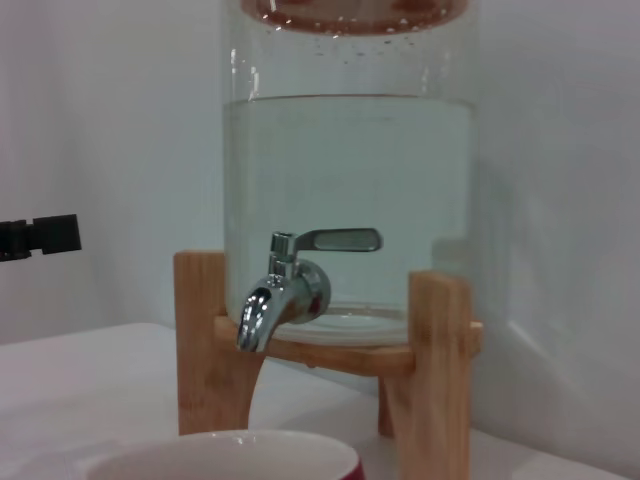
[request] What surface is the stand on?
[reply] A white tabletop
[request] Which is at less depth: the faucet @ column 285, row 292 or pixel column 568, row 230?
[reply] the faucet @ column 285, row 292
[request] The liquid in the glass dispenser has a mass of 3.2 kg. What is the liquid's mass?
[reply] The liquid's mass is 3.2 kg.
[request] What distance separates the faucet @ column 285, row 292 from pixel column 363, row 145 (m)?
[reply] 0.084 metres
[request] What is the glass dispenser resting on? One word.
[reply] Stand
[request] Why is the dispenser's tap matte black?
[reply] The tap isn't matte black; it is shiny silver.
